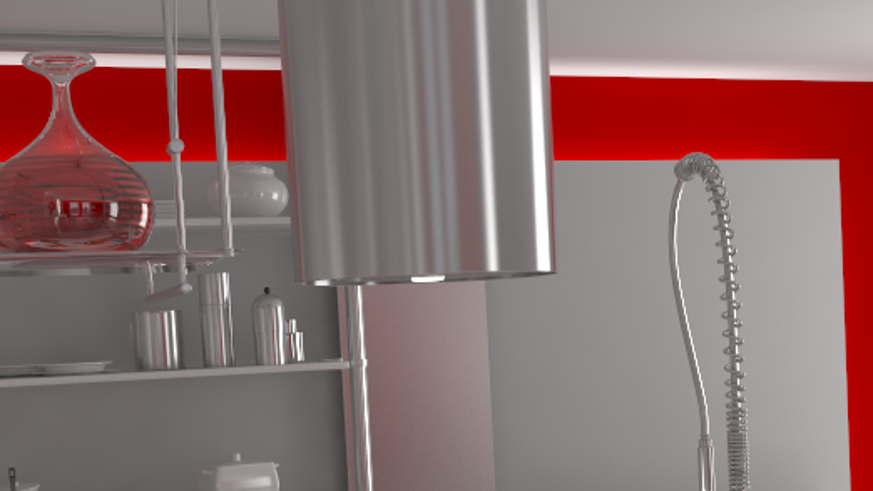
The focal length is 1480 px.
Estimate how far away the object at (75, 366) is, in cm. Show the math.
Edge pixels: (39, 369), (111, 366)
Actual size ≈ 24.2 cm
Size in the image = √((111 − 39)² + (369 − 366)²) = 72 px
Depth = focal length × actual size / size in the image = 1480 × 24.2 / 72 = 497.4 cm
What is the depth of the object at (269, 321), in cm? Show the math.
Edge pixels: (268, 287), (274, 365)
Actual size ≈ 27.8 cm
Size in the image = √((274 − 268)² + (365 − 287)²) = 78 px
Depth = focal length × actual size / size in the image = 1480 × 27.8 / 78 = 527.5 cm
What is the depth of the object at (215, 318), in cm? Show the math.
Edge pixels: (212, 269), (220, 367)
Actual size ≈ 34.6 cm
Size in the image = √((220 − 212)² + (367 − 269)²) = 98 px
Depth = focal length × actual size / size in the image = 1480 × 34.6 / 98 = 522.5 cm
